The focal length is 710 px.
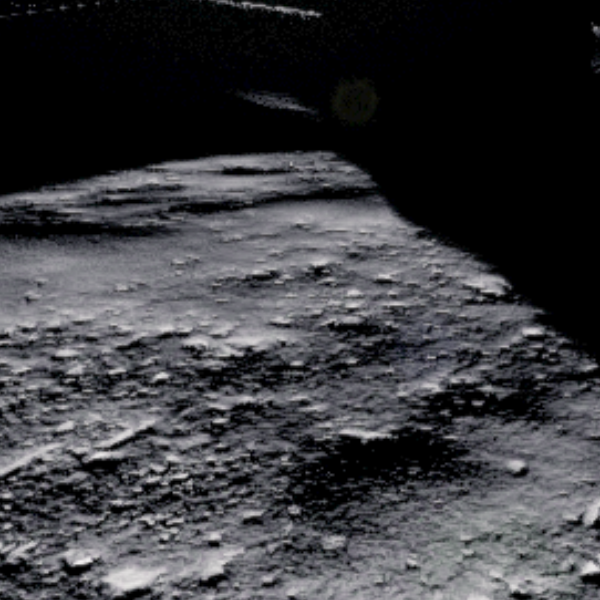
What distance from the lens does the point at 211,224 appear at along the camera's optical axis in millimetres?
4020

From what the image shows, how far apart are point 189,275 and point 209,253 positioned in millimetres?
331

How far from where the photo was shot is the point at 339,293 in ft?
9.49

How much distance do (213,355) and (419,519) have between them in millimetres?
1028

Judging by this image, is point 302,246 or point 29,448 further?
point 302,246

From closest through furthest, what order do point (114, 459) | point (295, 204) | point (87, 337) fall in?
1. point (114, 459)
2. point (87, 337)
3. point (295, 204)

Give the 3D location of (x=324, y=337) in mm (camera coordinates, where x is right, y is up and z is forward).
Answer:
(97, -119, 2496)

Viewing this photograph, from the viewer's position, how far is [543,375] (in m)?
2.15

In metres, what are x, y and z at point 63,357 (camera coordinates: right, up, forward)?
(-0.75, -0.17, 2.46)

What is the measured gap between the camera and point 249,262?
10.9ft

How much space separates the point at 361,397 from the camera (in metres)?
2.09

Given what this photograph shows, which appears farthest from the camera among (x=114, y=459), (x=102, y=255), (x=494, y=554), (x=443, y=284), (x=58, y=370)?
(x=102, y=255)

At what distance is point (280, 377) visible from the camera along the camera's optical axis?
7.34ft

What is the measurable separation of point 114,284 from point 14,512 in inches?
59.0

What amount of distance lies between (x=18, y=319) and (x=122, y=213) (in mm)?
1673

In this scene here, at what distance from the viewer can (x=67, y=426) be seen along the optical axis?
205 centimetres

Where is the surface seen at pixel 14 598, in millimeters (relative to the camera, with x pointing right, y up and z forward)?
(-515, -541, 1475)

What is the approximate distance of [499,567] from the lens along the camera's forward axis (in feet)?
4.70

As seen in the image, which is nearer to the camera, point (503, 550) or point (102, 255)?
point (503, 550)

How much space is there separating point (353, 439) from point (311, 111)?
645cm

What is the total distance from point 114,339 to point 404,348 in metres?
1.00

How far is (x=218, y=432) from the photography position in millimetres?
1967

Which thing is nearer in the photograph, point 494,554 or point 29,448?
point 494,554
